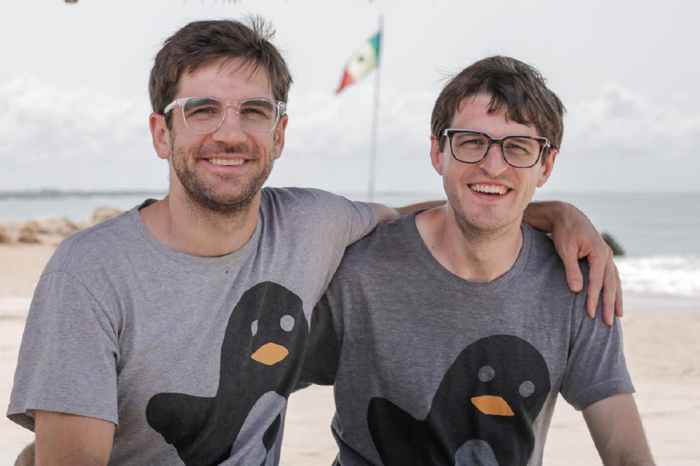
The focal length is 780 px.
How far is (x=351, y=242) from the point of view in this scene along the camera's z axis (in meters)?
2.64

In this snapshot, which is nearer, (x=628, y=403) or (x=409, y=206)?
(x=628, y=403)

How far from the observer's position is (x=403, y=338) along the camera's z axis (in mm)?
2506

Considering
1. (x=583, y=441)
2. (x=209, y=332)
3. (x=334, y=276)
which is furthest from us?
(x=583, y=441)

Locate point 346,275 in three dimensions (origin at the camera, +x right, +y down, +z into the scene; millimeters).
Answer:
(-13, 141, 2580)

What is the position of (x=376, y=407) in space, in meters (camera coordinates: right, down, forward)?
(0.09, 0.57, 2.52)

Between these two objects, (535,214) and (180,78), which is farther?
(535,214)

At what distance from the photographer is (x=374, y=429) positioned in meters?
2.52

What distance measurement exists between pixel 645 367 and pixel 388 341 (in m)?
5.13

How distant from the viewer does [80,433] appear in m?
1.95

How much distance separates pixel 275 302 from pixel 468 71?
99 centimetres

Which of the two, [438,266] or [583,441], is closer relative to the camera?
[438,266]

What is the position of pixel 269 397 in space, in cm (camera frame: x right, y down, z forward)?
(-24, 49, 233)

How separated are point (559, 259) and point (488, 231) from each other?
0.30m

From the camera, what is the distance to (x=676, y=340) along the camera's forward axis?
8055 mm

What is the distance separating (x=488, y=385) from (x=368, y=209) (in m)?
0.73

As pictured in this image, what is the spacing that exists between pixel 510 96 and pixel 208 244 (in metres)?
1.05

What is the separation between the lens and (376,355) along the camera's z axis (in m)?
2.53

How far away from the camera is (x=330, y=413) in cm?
488

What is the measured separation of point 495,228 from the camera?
8.02 feet

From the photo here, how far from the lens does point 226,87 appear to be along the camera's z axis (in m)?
2.29

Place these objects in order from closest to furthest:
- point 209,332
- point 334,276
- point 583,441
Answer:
point 209,332 < point 334,276 < point 583,441

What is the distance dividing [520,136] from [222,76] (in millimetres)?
938
